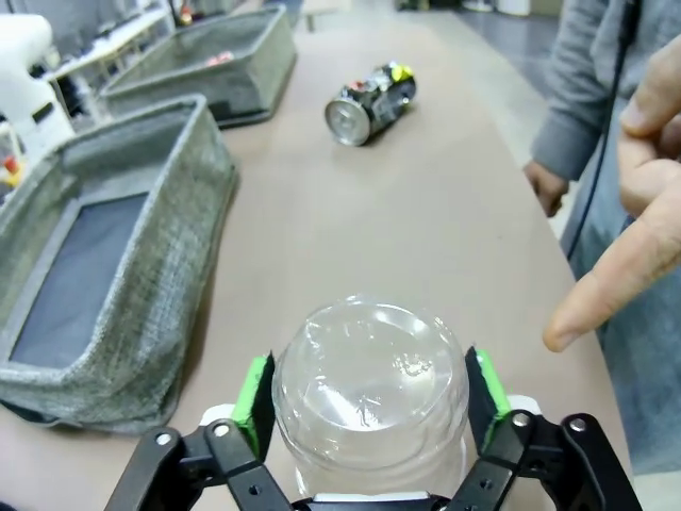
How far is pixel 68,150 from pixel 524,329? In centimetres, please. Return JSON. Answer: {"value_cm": 46.9}
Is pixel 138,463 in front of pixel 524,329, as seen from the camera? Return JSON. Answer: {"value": true}
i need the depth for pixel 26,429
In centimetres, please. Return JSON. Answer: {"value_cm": 20.8}
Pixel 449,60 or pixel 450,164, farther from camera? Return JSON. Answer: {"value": "pixel 449,60"}
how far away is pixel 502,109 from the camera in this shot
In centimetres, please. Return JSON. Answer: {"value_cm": 201.6}
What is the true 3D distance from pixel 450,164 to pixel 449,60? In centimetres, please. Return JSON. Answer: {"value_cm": 29.2}
